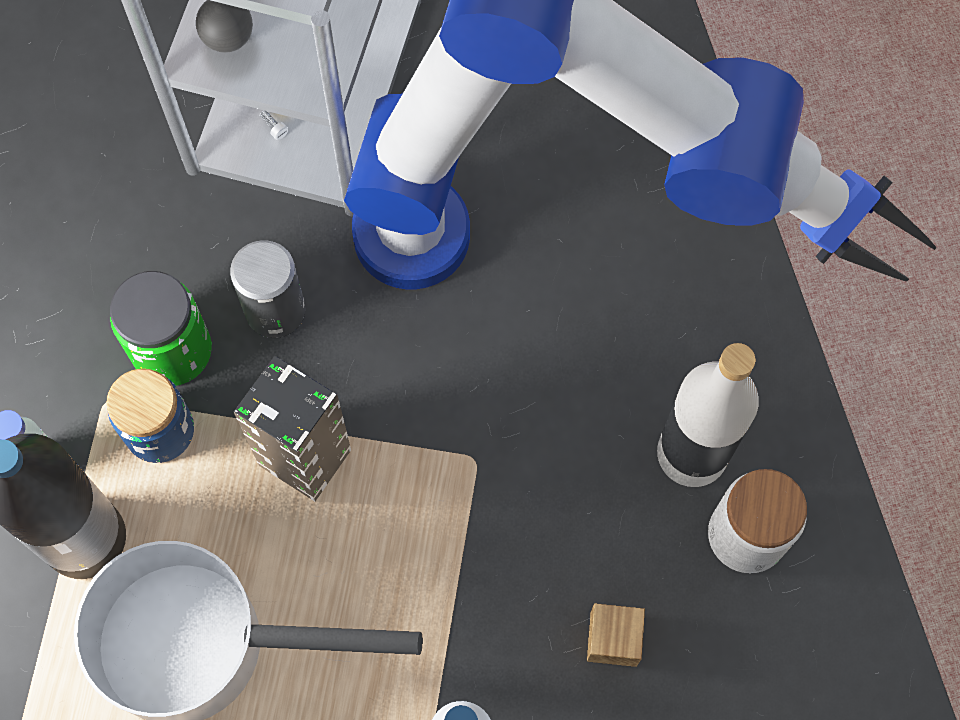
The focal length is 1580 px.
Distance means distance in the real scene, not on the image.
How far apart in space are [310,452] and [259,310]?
19.2cm

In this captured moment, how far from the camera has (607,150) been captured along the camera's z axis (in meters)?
1.800

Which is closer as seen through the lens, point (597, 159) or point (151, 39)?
point (151, 39)

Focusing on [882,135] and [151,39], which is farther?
[882,135]

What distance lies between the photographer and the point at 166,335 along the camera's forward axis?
1583 mm

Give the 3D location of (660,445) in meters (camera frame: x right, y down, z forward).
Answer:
(0.190, 0.090, 1.654)

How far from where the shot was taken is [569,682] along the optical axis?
63.02 inches

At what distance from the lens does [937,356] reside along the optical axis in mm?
2653

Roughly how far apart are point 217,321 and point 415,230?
0.269 metres

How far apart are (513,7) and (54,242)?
771mm

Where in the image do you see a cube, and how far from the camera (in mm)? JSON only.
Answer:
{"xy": [616, 635], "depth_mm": 1566}

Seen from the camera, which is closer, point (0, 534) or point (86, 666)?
point (86, 666)

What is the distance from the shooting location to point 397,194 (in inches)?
60.36

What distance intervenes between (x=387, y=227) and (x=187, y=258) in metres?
0.269

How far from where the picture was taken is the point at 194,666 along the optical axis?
62.89 inches

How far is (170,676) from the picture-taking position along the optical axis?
1.594 meters

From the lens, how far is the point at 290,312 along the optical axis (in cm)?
167.0

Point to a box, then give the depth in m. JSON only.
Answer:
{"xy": [294, 428], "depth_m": 1.485}

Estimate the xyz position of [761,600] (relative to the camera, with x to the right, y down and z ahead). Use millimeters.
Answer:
(291, 249, 1630)
